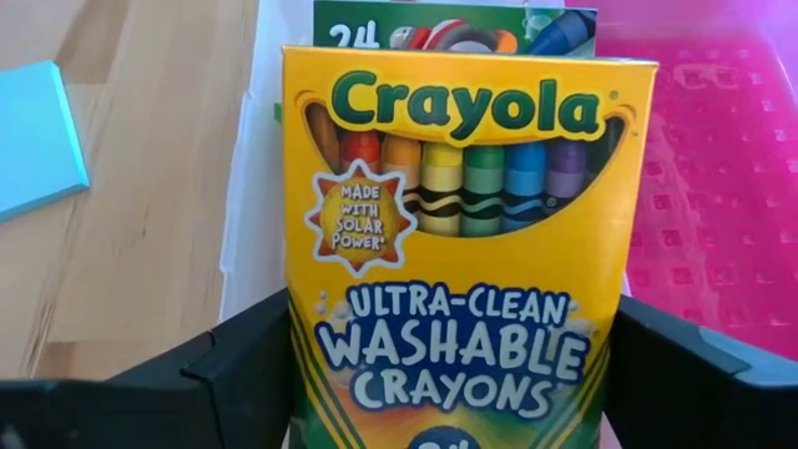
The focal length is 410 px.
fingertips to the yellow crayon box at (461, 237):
40 mm
